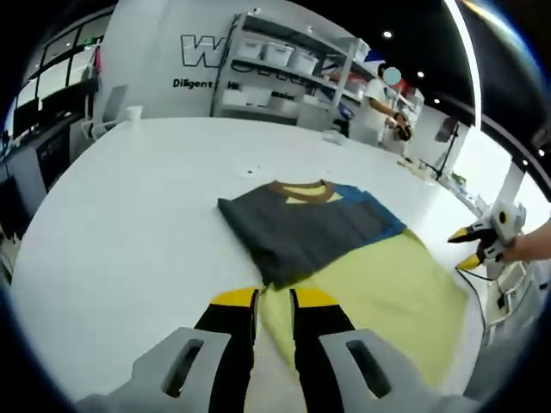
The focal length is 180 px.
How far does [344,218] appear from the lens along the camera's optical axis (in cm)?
30.8

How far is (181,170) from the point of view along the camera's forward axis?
0.31 m

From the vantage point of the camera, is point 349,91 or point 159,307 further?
point 349,91

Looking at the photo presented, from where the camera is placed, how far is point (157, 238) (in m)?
0.18

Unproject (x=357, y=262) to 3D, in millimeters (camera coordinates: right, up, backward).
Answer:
(108, -78, -227)

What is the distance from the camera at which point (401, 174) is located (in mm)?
823

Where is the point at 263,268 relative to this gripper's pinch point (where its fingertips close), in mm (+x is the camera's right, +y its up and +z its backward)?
(-13, -11, -52)

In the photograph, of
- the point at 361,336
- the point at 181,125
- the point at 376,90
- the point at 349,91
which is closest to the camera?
the point at 361,336

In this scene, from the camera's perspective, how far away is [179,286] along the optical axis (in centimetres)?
14.4

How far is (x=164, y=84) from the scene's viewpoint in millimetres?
1541

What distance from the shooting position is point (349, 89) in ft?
7.67

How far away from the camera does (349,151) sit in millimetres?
830

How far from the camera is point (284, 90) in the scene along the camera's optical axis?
2346 millimetres

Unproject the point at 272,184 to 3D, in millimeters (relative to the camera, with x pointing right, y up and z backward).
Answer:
(-12, 40, -338)

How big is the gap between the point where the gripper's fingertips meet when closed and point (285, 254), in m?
0.07

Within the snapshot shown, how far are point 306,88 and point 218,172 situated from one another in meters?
2.84

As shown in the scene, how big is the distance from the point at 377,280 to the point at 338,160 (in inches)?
19.66

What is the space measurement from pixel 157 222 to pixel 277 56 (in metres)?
2.08

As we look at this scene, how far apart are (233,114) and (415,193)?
2.26m

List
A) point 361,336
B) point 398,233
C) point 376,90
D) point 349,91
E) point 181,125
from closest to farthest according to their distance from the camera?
point 361,336
point 398,233
point 181,125
point 376,90
point 349,91

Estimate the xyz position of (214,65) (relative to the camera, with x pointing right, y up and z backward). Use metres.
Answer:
(-0.820, 1.787, -1.714)

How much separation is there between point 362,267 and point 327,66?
3.22 metres

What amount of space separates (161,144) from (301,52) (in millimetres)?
2807

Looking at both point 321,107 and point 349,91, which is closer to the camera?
point 321,107

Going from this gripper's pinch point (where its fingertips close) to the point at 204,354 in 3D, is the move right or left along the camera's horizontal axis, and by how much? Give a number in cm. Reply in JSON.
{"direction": "left", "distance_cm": 2.3}

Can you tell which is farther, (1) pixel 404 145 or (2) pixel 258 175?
(1) pixel 404 145

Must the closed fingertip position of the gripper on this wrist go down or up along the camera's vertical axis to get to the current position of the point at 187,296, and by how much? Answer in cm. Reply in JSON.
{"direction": "down", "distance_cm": 3.3}
